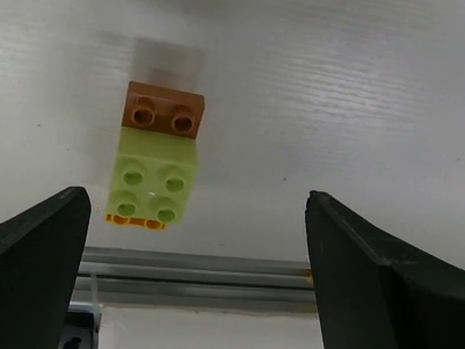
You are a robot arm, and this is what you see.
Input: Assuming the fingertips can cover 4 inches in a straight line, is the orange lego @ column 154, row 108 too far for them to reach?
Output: Nope.
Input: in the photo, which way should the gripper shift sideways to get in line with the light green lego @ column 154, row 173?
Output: Left.
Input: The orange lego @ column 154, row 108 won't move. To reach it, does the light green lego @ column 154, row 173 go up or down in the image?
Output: Up.
